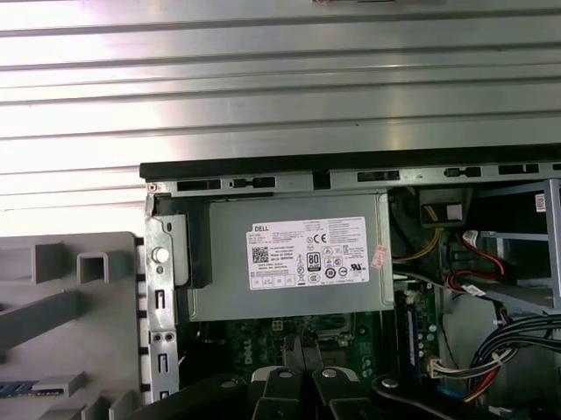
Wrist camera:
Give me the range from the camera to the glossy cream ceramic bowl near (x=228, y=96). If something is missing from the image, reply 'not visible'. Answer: not visible
If I'm looking through this camera, how far away is the spot at (x=543, y=319)? Answer: Maybe 30 centimetres.
Point to a power supply, then give the depth in centimetres. If something is missing from the image, reply 'not visible'. Answer: (x=298, y=258), 22 centimetres
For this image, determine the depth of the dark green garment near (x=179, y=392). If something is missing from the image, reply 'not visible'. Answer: not visible
What's the distance between the spot at (x=424, y=212) and the spot at (x=90, y=84)? Answer: Close to 37 centimetres.
